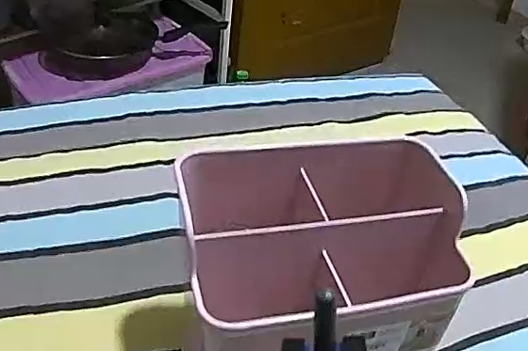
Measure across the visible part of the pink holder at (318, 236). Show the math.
True span ≈ 15.0 cm
Opposite edges: (192, 292), (471, 272)
Span in pixels = √((471 − 192)² + (292 − 272)²) = 280 px
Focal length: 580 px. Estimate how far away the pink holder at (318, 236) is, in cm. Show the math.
Depth = focal length × true span ÷ span in pixels = 580 × 15.0 ÷ 280 = 31.1 cm
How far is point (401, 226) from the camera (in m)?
0.315
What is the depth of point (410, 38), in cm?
265.1
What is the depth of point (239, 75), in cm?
165.4
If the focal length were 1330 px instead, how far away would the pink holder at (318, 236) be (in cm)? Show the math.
Depth = focal length × true span ÷ span in pixels = 1330 × 15.0 ÷ 280 = 71.2 cm
